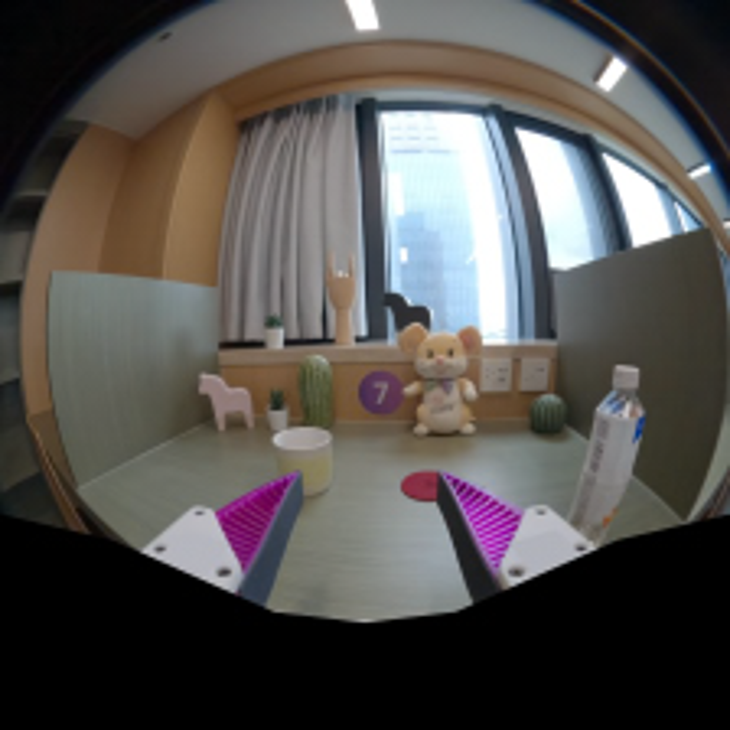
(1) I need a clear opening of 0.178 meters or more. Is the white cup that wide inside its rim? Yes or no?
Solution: no
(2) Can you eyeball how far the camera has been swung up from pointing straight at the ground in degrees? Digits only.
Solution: 83
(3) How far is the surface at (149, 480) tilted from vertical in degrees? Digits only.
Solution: 90
